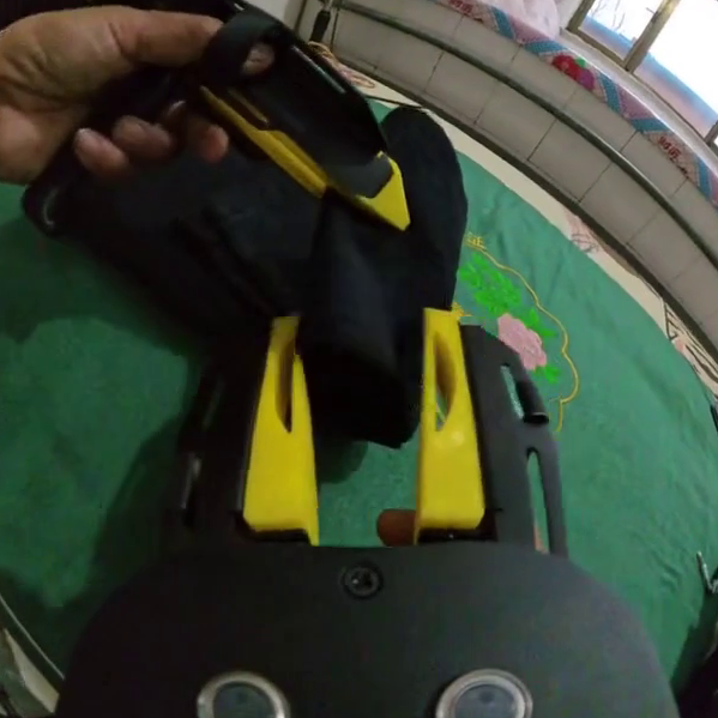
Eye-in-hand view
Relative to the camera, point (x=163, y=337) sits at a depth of 22.1 centimetres.
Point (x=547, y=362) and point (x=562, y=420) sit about 6.9 centimetres from each other.
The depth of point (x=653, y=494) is 29.4 centimetres.
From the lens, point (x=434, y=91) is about 97.3 centimetres away.
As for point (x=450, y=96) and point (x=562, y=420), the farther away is point (x=450, y=96).
